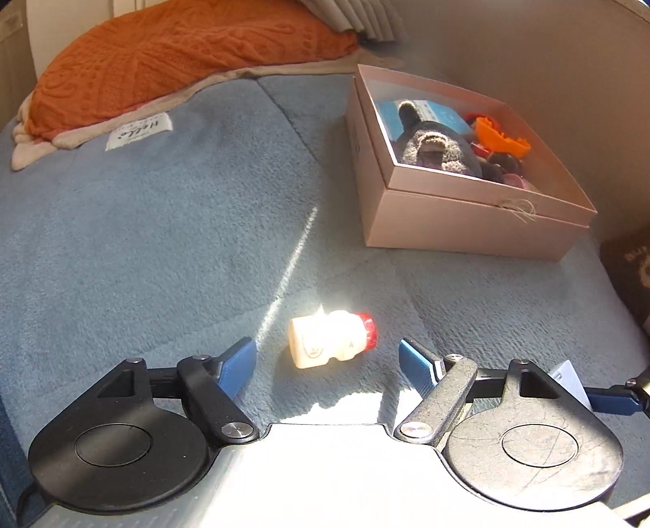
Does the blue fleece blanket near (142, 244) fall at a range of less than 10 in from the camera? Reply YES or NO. YES
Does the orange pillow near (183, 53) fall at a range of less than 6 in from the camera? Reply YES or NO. NO
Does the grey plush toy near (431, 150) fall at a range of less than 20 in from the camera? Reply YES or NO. YES
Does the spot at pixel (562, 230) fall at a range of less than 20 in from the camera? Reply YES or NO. YES
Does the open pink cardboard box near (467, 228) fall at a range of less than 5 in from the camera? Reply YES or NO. NO
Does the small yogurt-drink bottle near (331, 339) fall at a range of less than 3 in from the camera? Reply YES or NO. NO
